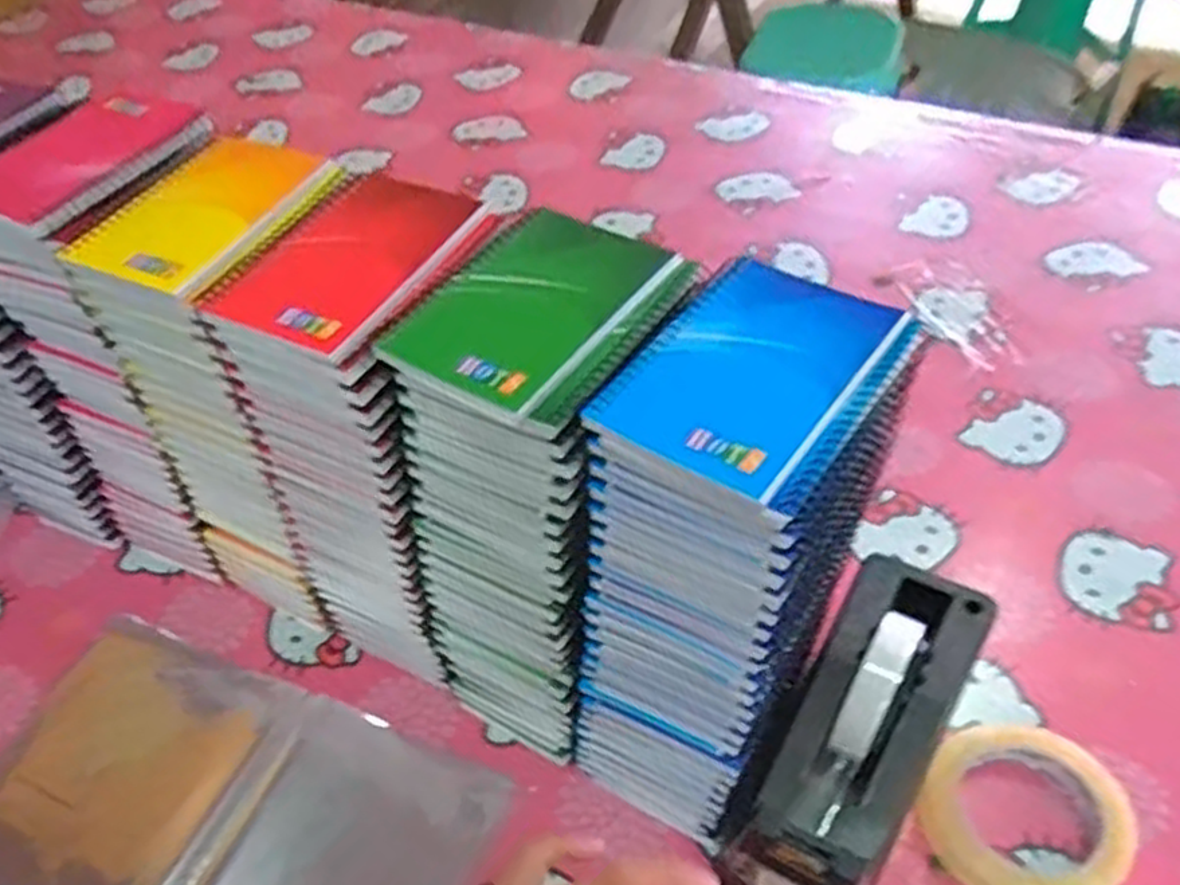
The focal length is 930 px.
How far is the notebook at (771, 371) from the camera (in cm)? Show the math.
Edge pixels: (585, 423), (915, 320)
True span ~ 14.4 cm
Apparent span = sqrt((915 - 585)**2 + (423 - 320)**2) = 346 px
Distance from the camera = focal length * true span / apparent span = 930 * 14.4 / 346 = 38.7 cm
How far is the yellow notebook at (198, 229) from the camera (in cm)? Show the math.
Edge pixels: (75, 283), (272, 144)
True span ~ 12.8 cm
Apparent span = sqrt((272 - 75)**2 + (283 - 144)**2) = 241 px
Distance from the camera = focal length * true span / apparent span = 930 * 12.8 / 241 = 49.4 cm
